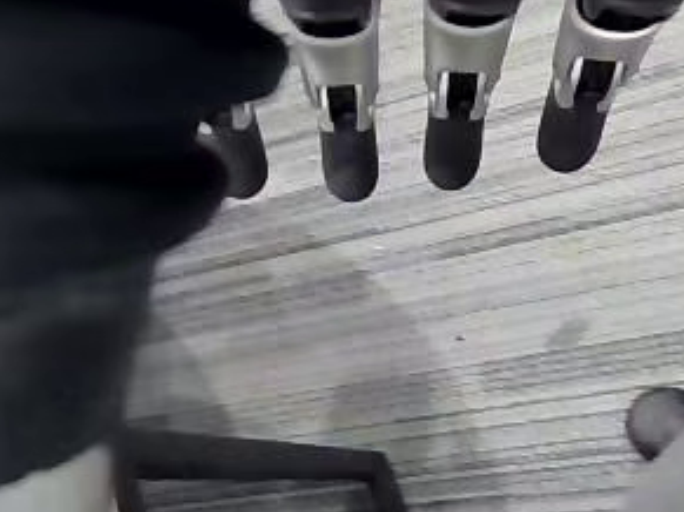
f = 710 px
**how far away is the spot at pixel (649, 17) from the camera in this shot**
Approx. 128 millimeters

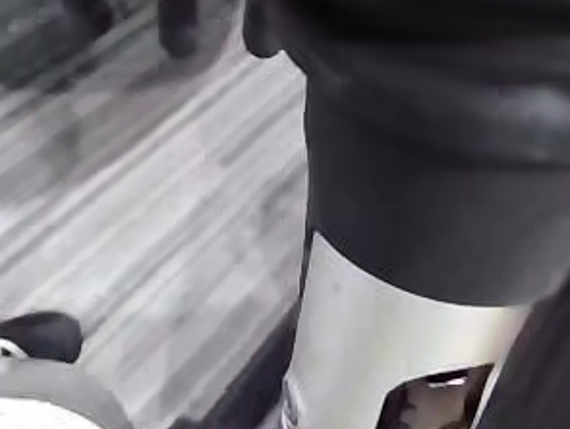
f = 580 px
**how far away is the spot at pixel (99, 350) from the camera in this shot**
Approx. 553 millimeters

